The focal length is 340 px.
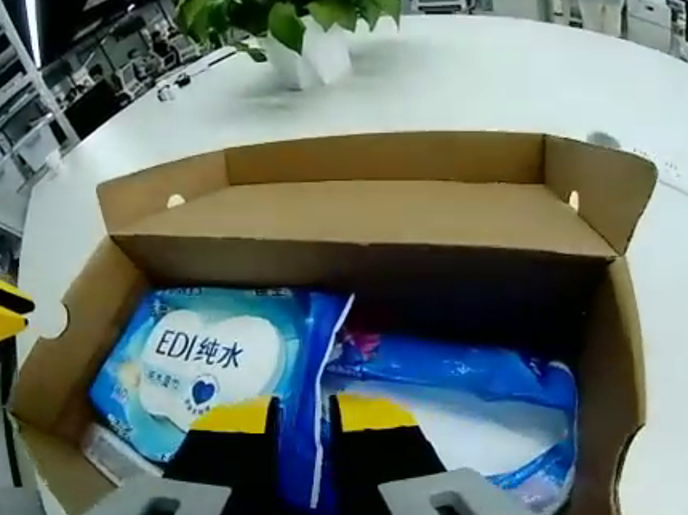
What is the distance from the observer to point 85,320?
0.577 ft

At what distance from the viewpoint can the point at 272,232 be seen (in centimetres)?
15.8

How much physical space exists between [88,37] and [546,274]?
23.219 ft

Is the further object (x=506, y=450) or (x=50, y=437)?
(x=50, y=437)

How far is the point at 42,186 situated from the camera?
0.870 metres

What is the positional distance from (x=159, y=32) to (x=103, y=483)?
6.833 metres

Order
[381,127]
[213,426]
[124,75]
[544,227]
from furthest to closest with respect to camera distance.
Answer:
[124,75] > [381,127] > [544,227] > [213,426]

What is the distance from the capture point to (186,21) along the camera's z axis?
398mm

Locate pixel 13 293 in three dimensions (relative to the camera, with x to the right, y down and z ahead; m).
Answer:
(-0.216, 0.027, 0.141)

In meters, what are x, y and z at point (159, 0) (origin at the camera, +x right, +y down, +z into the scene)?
(-3.225, -4.769, 4.151)

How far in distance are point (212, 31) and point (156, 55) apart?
5.783m

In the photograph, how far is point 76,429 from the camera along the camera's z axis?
0.154 metres

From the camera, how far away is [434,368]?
0.132m

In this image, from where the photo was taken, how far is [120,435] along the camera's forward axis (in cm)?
15.7

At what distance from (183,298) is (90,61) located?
6.849 m

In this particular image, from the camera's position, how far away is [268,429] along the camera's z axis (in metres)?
0.083

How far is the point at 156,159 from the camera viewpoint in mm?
525

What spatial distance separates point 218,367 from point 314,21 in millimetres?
477

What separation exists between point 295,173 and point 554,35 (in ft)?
2.164

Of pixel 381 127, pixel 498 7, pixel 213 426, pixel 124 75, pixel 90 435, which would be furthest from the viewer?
pixel 124 75

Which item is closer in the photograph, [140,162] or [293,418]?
[293,418]

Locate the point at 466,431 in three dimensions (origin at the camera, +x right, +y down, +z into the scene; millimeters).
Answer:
(48, 65, 110)

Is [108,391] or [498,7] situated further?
[498,7]
